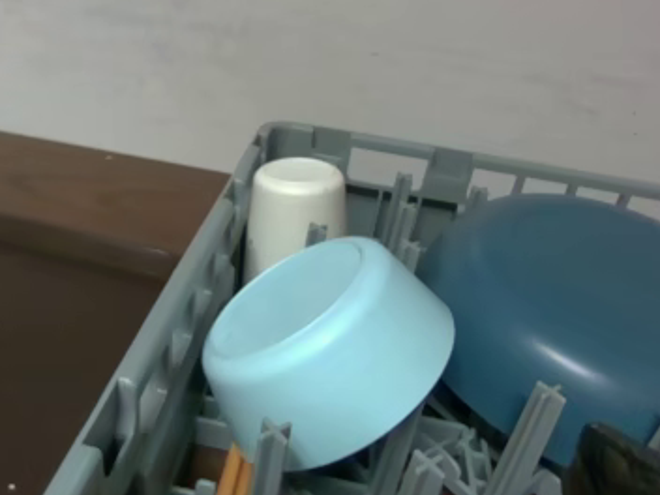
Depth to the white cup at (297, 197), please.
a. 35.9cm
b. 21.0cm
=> a. 35.9cm
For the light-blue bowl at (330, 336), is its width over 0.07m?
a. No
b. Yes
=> b. Yes
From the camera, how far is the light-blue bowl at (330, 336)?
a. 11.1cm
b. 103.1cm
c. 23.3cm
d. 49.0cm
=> c. 23.3cm
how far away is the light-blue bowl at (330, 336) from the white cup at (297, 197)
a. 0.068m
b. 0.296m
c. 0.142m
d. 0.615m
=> c. 0.142m
